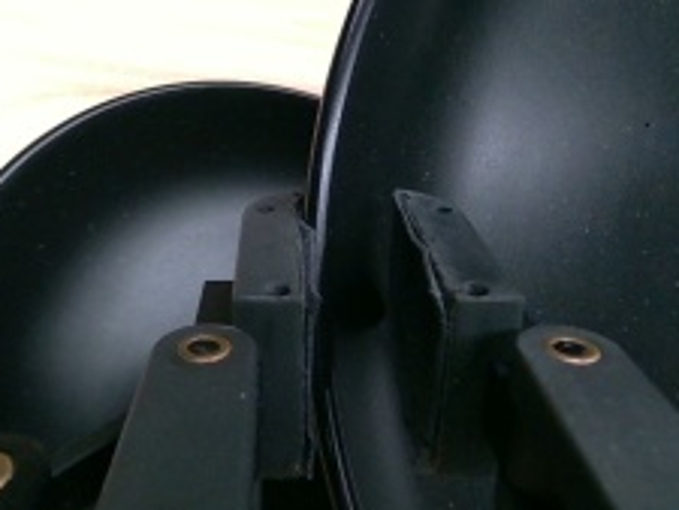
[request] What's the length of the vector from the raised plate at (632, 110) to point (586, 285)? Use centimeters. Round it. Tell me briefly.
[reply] The distance separating the raised plate at (632, 110) and point (586, 285) is roughly 5 cm.
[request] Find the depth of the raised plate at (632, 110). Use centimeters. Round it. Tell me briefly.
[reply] In camera coordinates, the raised plate at (632, 110) has a depth of 17 cm.
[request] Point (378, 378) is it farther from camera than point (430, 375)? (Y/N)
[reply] Y
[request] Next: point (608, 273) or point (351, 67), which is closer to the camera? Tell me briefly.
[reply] Of point (608, 273) and point (351, 67), the shallower in depth is point (351, 67).
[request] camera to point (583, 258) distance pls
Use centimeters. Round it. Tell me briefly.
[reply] The estimated depth of point (583, 258) from the camera is 16 cm.
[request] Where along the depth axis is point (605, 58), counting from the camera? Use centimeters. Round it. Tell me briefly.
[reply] Along the camera's viewing axis, point (605, 58) is 16 cm out.
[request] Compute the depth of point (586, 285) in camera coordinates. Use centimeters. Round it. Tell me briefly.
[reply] Seen from the camera, point (586, 285) lies at a depth of 16 cm.
